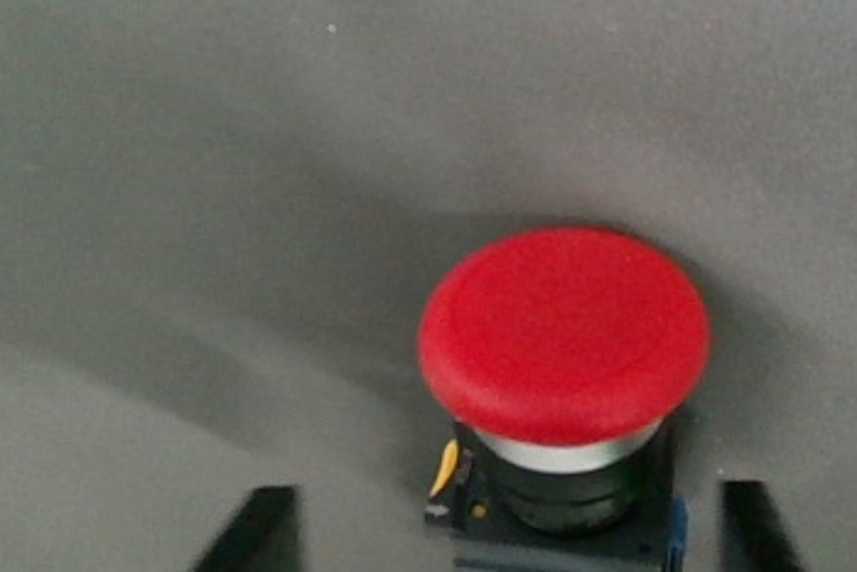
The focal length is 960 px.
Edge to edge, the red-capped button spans 3.8 centimetres.
